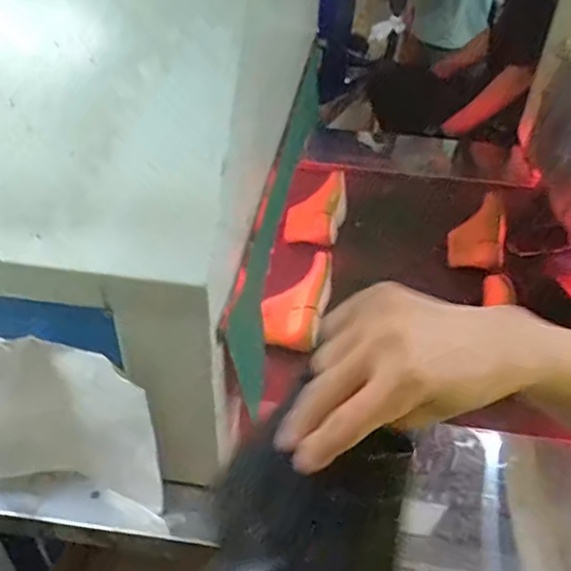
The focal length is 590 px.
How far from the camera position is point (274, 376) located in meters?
0.931

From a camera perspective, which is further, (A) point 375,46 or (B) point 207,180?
(A) point 375,46

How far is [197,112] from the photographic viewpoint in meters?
0.556

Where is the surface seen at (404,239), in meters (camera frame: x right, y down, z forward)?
(0.321, -0.124, 1.596)

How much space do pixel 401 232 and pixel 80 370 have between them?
3.621ft

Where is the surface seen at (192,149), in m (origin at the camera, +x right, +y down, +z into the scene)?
(-0.088, -0.128, 0.556)

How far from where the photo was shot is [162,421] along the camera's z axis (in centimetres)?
69.4

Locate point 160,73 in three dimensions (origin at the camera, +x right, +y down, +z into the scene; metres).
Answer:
(-0.121, -0.205, 0.572)

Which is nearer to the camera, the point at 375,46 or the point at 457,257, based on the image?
the point at 457,257

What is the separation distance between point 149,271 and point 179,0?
25.6 centimetres

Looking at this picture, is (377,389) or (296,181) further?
(296,181)

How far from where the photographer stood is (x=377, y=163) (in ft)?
4.872

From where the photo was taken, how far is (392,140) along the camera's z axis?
1869 millimetres

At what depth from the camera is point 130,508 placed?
757mm

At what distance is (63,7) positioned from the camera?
60.3 cm

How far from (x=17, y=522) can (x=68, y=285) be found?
0.360 meters

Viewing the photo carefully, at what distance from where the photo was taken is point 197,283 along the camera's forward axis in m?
0.559

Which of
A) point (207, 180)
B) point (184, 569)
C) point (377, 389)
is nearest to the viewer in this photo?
point (377, 389)

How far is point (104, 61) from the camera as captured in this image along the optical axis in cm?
57.5

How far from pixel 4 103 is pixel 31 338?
0.785ft

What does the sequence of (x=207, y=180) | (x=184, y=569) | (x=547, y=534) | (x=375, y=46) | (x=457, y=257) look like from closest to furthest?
(x=207, y=180) → (x=184, y=569) → (x=547, y=534) → (x=457, y=257) → (x=375, y=46)

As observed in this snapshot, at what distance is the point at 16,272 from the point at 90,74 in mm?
208

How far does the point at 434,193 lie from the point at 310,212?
33.5 cm
